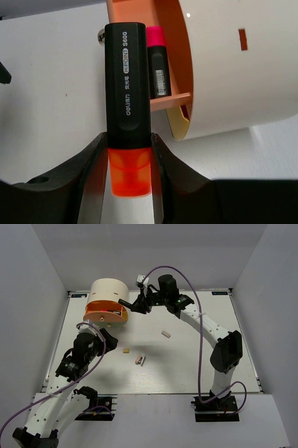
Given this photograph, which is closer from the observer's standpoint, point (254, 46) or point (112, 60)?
point (112, 60)

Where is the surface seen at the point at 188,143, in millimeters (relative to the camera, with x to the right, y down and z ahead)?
(75, 60, 435)

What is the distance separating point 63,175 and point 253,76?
0.225 metres

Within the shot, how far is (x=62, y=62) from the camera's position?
510 mm

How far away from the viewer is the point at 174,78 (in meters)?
0.280

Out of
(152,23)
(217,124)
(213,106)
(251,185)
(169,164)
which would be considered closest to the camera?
(251,185)

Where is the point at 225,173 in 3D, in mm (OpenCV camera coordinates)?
(137, 110, 413)

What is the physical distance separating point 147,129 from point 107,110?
0.026 metres

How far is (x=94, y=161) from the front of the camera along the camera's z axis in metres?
0.096

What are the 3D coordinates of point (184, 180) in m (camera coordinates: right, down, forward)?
(0.012, 0.023, 0.076)

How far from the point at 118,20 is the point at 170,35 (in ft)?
0.265

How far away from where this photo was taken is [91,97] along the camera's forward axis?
0.474 m

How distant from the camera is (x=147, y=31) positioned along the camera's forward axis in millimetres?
292

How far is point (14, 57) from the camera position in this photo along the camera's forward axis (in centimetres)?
51.5

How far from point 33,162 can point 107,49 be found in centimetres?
36.8

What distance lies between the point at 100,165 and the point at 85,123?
0.356 metres

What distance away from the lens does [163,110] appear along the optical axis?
46.2cm

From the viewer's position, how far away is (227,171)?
1.362 feet

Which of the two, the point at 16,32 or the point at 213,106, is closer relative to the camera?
the point at 213,106

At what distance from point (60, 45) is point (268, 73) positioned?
45.5cm

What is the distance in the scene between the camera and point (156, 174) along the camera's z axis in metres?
0.095

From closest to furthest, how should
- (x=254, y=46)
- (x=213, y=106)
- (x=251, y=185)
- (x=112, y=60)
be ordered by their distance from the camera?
(x=251, y=185)
(x=112, y=60)
(x=254, y=46)
(x=213, y=106)

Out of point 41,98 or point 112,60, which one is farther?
point 41,98
